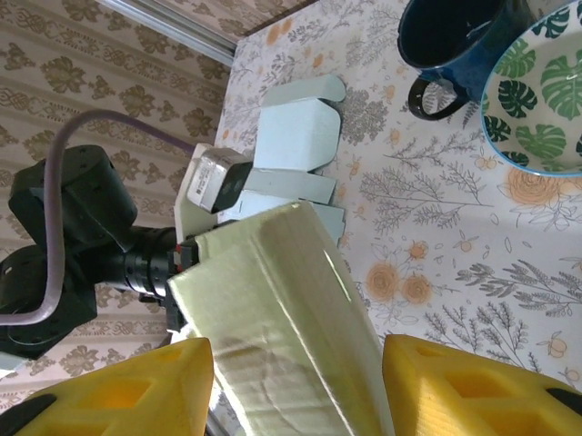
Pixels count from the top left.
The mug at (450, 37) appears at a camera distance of 325 mm.
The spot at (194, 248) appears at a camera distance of 240 mm.
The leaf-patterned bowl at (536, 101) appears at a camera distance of 278 mm.
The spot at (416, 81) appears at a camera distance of 295 mm.
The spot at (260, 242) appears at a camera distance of 91 mm.
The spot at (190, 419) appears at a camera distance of 75 mm.
